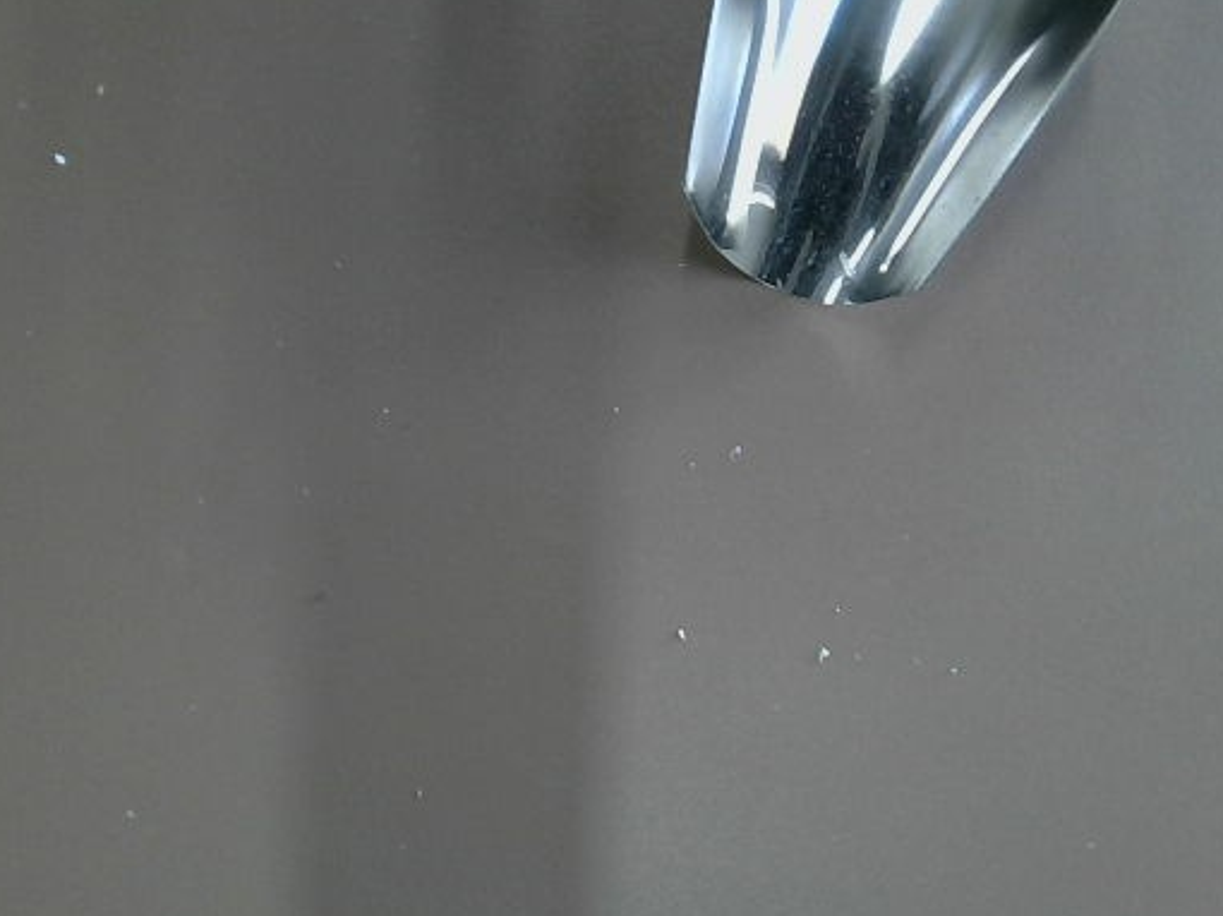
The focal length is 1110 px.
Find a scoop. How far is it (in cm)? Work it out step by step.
Position in the image: (907, 15)
Endpoints: (708, 40), (1053, 98)
Span in pixels = √((1053 - 708)² + (98 - 40)²) = 350 px
True span ≈ 8.7 cm
Depth = focal length · true span / span in pixels = 1110 · 8.7 / 350 = 27.6 cm
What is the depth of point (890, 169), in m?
0.29
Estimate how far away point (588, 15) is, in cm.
30.7
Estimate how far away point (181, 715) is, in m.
0.33
